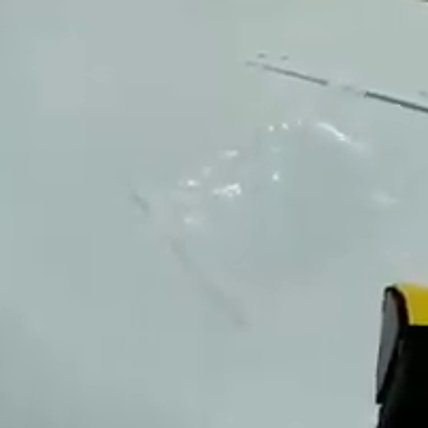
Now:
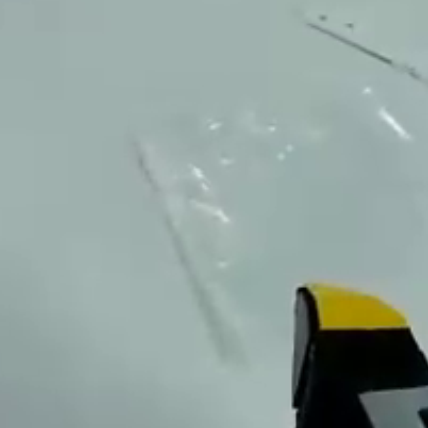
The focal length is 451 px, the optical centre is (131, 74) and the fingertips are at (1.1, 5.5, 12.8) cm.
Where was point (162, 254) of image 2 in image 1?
[178, 269]
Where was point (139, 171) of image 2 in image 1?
[138, 211]
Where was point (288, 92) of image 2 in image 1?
[247, 126]
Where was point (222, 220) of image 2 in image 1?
[218, 236]
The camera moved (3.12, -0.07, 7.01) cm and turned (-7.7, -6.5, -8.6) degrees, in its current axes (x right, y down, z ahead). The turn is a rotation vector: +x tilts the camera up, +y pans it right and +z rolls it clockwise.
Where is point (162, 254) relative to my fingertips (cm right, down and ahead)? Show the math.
Same point in image 1: (178, 269)
Lens distortion: too large to triangulate
Estimated depth ≈ 22.7 cm
Right of the camera ≈ 1.7 cm
Down from the camera ≈ 9.6 cm
Offset = (right, down, depth) − fingertips = (1.7, 9.6, 22.7) − (1.1, 5.5, 12.8) = (0.6, 4.1, 9.9) cm
If I closed now, would that point be between the fingertips? no
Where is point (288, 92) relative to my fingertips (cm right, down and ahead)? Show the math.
Same point in image 1: (247, 126)
Lens distortion: too large to triangulate
Estimated depth ≈ 36.2 cm
Right of the camera ≈ 13.2 cm
Down from the camera ≈ 1.6 cm
Offset = (right, down, depth) − fingertips = (13.2, 1.6, 36.2) − (1.1, 5.5, 12.8) = (12.1, -3.9, 23.4) cm
If I closed now, would that point be between the fingertips? no
